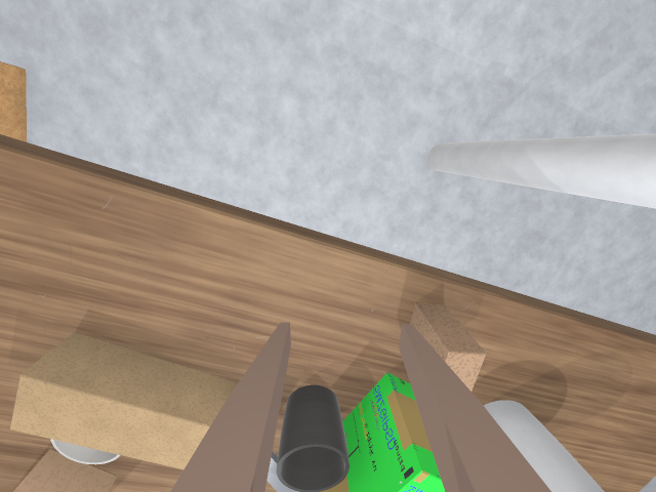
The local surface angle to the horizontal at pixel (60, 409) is 0°.
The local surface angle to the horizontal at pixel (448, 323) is 90°.
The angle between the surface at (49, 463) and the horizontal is 90°.
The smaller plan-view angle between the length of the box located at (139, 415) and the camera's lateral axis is 27°.
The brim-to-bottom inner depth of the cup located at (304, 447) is 5 centimeters.
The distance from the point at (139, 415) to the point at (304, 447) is 13 centimeters.
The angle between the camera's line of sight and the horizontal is 70°.
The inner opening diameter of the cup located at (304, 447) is 5 centimeters.
